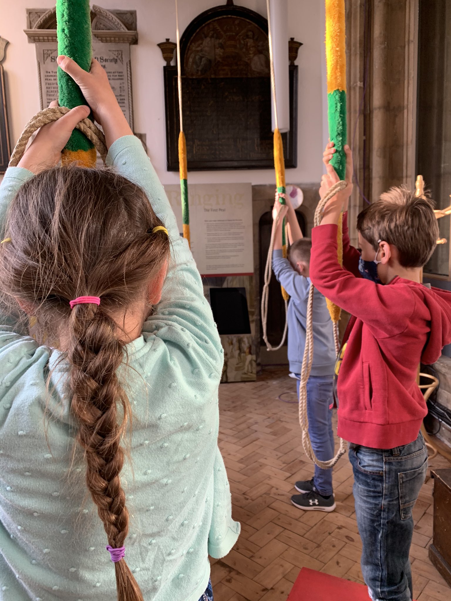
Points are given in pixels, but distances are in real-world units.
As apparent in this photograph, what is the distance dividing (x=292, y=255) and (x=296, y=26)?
10.9 feet

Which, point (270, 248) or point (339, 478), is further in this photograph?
point (339, 478)

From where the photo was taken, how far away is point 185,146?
205cm

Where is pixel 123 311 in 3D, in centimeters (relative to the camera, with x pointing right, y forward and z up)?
(-14, 62, -2)

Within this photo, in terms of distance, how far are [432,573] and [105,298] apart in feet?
6.30

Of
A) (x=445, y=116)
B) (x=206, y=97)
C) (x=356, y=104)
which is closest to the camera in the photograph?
(x=445, y=116)

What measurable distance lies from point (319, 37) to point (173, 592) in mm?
5065

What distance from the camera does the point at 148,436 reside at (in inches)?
23.5

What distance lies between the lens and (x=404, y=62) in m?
3.60

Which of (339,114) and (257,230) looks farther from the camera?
(257,230)

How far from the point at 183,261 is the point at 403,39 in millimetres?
3706

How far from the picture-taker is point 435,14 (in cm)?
338

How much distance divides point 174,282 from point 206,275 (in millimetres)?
3940

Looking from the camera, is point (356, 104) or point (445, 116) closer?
point (445, 116)

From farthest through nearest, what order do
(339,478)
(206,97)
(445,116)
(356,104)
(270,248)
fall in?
(206,97), (356,104), (445,116), (339,478), (270,248)

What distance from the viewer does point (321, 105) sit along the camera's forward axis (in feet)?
15.3

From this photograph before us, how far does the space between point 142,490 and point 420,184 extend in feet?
6.45

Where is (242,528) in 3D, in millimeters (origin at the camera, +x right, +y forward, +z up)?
(77, 2146, -1055)

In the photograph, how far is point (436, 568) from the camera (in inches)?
73.3

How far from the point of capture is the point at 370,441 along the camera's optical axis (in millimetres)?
1218

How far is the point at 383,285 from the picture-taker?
47.5 inches

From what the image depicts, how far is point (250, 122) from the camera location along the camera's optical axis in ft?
15.3

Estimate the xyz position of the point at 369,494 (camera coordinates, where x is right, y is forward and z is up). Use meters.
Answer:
(0.38, 1.24, -0.52)
